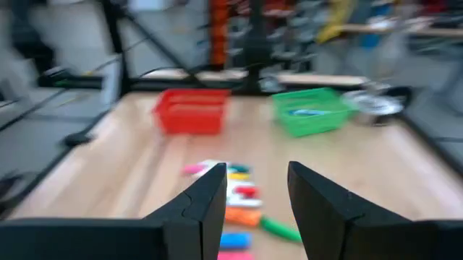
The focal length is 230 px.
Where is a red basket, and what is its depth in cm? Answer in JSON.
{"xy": [190, 107], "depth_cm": 57.1}
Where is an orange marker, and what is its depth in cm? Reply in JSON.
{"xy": [247, 217], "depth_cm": 32.3}
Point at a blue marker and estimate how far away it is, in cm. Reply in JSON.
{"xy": [235, 241], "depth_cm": 29.4}
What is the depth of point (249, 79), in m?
0.65
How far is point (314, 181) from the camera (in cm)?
8.2
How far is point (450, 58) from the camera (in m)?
3.37
